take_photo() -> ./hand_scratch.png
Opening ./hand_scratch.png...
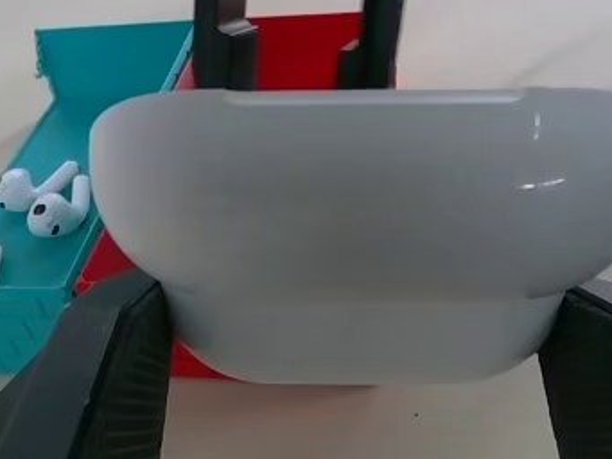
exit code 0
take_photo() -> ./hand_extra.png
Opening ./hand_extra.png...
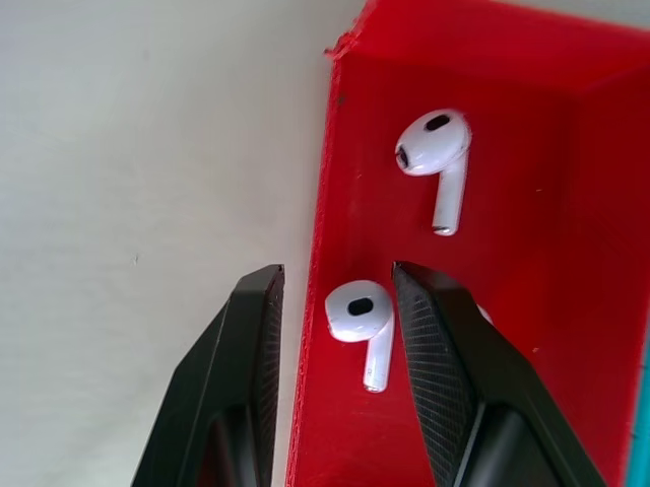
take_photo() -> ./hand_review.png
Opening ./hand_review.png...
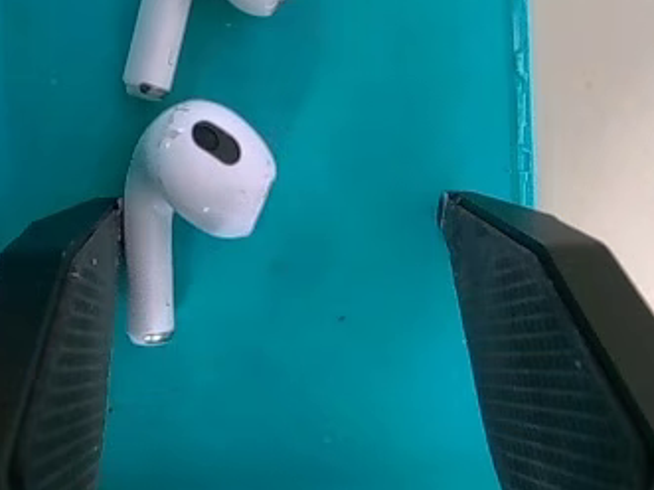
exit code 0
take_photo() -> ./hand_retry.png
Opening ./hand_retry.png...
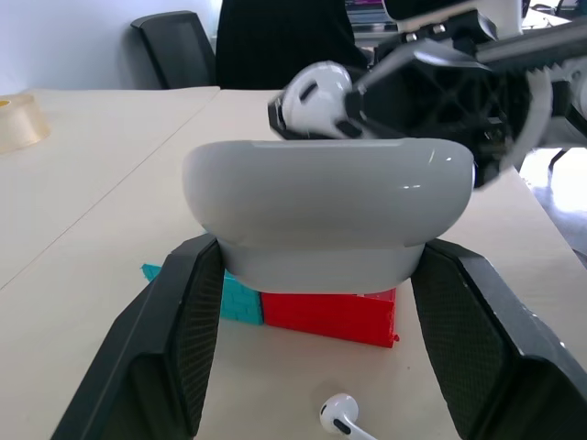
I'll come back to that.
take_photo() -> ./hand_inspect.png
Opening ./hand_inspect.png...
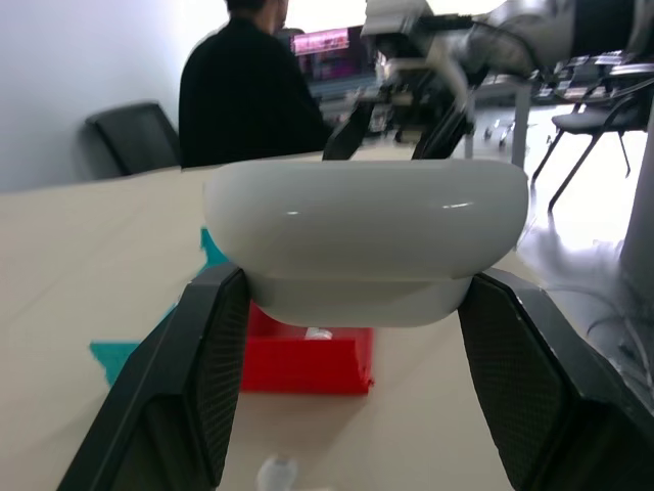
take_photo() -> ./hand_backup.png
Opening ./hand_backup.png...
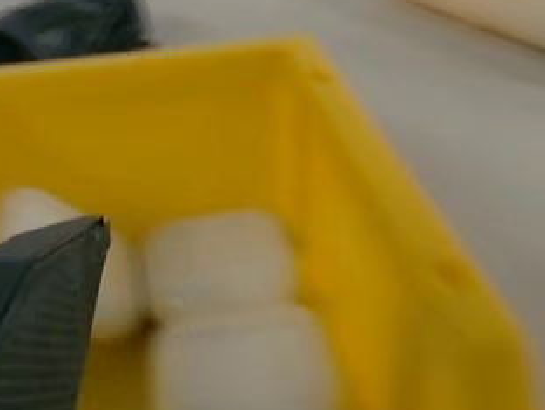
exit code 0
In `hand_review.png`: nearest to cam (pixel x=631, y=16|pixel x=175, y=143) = pixel x=175, y=143
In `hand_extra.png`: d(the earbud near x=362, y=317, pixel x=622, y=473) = 8 centimetres
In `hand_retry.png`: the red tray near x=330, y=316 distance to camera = 22 centimetres
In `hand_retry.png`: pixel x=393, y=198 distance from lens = 7 centimetres
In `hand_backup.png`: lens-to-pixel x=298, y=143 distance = 24 centimetres
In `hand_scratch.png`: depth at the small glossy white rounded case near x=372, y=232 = 8 centimetres
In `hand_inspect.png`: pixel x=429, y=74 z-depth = 29 centimetres
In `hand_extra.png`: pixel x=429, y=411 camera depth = 8 centimetres
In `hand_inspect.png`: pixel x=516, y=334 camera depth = 7 centimetres
